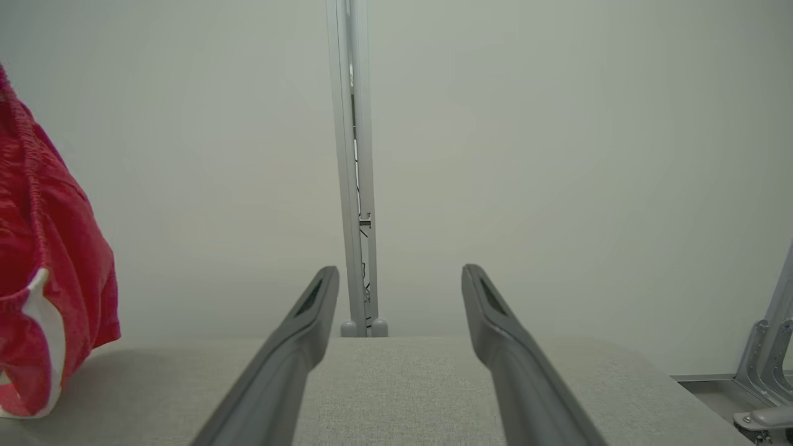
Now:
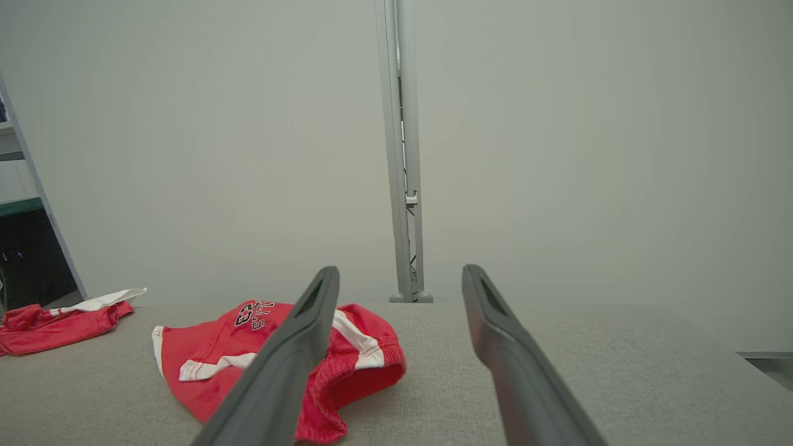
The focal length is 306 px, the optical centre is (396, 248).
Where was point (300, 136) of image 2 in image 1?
[243, 150]
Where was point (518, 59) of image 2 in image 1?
[472, 84]
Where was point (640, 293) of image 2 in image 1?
[590, 318]
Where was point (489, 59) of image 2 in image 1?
[444, 82]
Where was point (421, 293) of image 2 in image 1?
[375, 320]
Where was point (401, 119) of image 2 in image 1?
[354, 137]
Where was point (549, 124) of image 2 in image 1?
[502, 150]
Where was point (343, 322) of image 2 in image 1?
hidden
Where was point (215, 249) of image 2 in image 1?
[143, 270]
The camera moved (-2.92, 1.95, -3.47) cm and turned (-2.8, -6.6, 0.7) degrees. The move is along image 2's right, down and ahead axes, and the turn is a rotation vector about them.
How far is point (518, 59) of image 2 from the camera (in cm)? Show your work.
Match in image 1: (472, 84)
Lens distortion: small
Without the rotation = (472, 84) rotated by (2.8, 6.6, -0.7) degrees = (511, 56)
Shift in x = 511 - 518 = -7 px, too small to triangulate
Depth by eye ≈ 59.4 cm
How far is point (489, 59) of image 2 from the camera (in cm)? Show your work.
Match in image 1: (444, 82)
Lens distortion: small
Without the rotation = (444, 82) rotated by (2.8, 6.6, -0.7) degrees = (481, 57)
Shift in x = 481 - 489 = -8 px, too small to triangulate
Depth by eye ≈ 60.1 cm
